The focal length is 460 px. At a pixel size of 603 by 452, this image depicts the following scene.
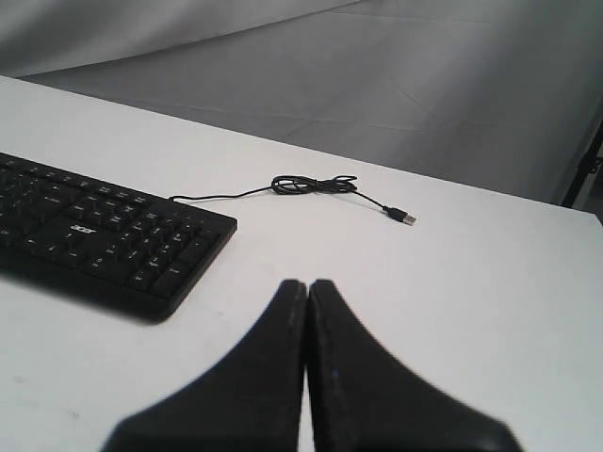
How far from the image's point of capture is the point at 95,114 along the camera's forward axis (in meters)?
0.644

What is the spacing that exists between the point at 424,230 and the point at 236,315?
0.236m

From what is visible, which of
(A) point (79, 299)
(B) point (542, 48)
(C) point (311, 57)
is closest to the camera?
(A) point (79, 299)

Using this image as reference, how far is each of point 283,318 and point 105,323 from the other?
0.916 ft

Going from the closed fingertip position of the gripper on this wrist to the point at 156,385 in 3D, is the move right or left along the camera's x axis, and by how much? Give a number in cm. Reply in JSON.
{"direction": "left", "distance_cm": 9.2}

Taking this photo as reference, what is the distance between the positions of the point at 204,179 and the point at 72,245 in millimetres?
185

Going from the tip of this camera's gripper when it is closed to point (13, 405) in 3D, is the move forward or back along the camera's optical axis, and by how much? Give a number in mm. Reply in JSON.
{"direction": "forward", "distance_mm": 149}

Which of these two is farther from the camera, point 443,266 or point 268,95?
point 268,95

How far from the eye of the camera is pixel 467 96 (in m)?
0.903

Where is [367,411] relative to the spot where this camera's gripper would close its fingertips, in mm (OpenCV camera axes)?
(7, -8, -62)

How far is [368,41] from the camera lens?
2.950 ft

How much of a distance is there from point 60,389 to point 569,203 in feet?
3.091

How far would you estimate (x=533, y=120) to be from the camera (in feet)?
2.947

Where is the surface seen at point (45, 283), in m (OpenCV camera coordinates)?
(-0.189, 0.057, 0.348)

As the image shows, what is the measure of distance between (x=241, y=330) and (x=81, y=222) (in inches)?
6.83

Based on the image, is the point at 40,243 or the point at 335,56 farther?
the point at 335,56

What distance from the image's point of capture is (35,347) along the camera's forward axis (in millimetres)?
305

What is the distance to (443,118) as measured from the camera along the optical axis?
0.934 m

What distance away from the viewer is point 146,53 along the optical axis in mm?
1019

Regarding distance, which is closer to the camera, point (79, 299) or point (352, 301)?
point (79, 299)

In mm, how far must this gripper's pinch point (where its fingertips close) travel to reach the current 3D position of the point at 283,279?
277

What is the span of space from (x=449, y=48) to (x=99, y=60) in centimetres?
75.0

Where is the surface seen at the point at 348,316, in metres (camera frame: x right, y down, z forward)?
(0.009, 0.022, 0.093)

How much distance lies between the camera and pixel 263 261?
41.4 cm

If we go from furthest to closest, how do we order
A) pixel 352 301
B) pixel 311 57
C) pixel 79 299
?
pixel 311 57
pixel 352 301
pixel 79 299

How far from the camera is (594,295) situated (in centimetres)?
43.4

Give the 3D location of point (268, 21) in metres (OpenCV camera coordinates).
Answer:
(-0.063, -0.368, 0.921)
